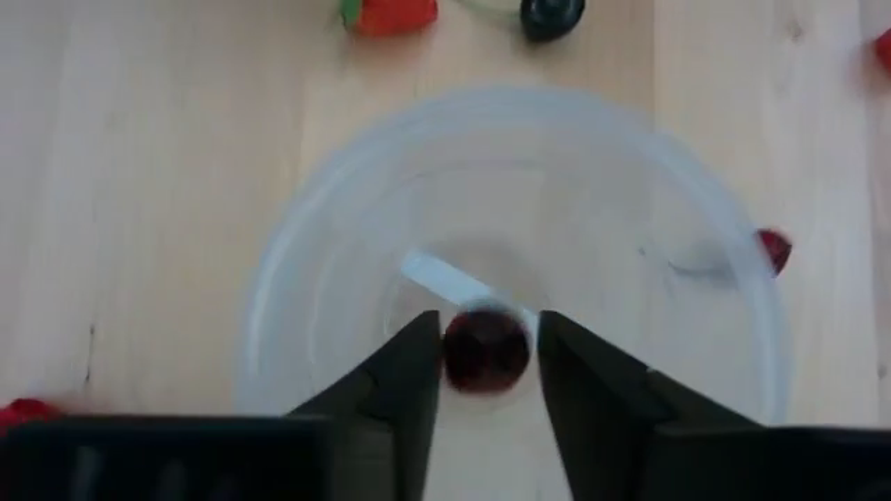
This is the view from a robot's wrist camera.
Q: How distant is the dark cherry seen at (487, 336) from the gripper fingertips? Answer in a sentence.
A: The Euclidean distance from the gripper fingertips to the dark cherry seen at (487, 336) is 1.4 cm.
